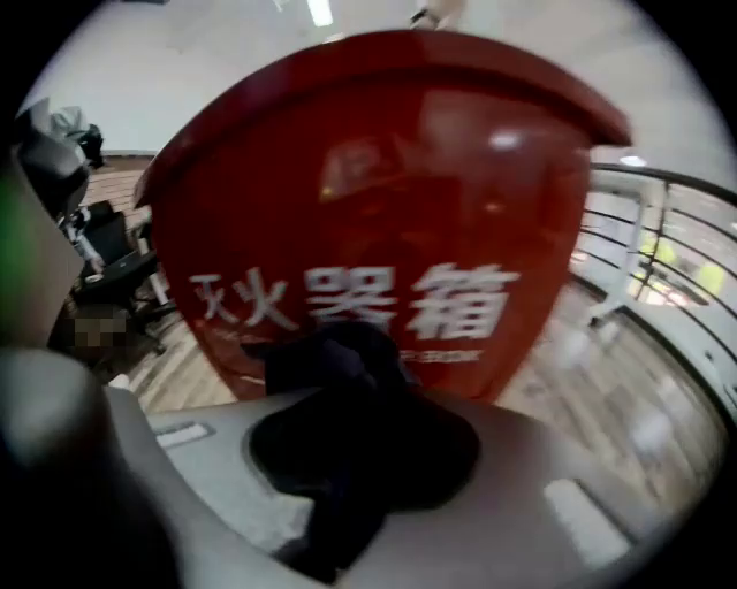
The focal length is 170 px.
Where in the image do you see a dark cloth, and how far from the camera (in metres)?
(334, 368), 0.106 metres

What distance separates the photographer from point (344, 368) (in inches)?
4.16
